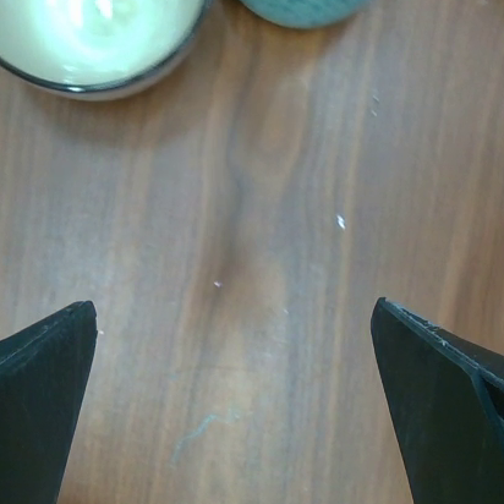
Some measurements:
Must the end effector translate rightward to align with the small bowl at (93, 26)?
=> no
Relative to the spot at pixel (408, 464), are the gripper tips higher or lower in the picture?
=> higher
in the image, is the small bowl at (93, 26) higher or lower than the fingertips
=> higher
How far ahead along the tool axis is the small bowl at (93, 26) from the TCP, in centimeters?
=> approximately 20.4 cm
